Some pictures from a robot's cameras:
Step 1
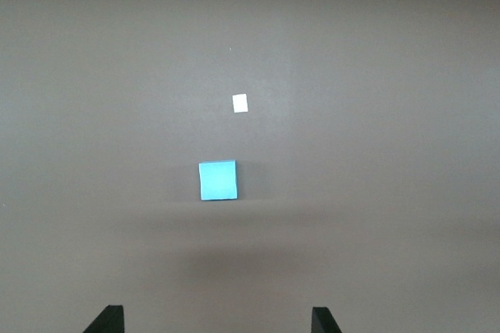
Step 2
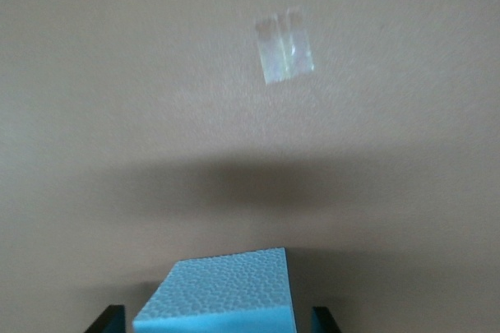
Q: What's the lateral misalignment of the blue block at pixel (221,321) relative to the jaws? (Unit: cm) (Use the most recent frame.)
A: 0.4 cm to the right.
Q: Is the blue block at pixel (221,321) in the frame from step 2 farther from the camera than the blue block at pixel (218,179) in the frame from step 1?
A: No.
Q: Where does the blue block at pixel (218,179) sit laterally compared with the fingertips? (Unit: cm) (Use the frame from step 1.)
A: 2.4 cm to the left.
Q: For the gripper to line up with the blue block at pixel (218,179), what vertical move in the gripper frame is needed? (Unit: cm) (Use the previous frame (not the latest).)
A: 5.1 cm up.
